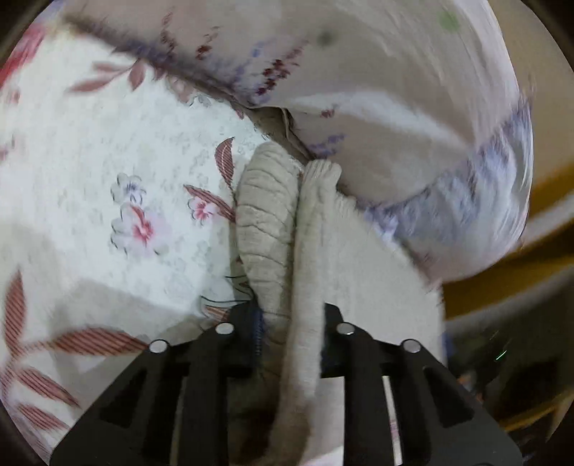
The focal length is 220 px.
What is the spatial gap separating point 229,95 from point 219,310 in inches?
6.23

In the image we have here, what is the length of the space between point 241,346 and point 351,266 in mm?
131

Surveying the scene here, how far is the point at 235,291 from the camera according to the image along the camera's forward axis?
101 millimetres

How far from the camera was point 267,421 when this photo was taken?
0.07 m

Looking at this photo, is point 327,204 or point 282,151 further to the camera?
point 282,151

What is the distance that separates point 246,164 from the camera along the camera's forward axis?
0.443 feet

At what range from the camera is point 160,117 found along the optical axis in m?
0.10

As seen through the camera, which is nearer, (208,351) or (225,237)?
(208,351)

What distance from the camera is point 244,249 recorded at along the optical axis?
0.11 metres

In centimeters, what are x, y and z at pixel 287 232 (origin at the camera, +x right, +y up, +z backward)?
(0.1, 0.2, -12.0)

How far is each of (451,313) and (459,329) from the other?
26.3 cm

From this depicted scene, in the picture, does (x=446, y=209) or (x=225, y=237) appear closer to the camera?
(x=225, y=237)

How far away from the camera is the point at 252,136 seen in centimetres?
15.2

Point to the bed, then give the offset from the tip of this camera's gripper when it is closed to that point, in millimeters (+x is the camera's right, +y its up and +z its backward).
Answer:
(107, 161), offset (-77, 67, 62)

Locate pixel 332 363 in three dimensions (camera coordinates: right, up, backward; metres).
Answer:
(0.017, -0.047, -0.071)

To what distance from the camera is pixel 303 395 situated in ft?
0.22

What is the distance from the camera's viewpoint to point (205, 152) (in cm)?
11.2

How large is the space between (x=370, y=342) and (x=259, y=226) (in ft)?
0.25
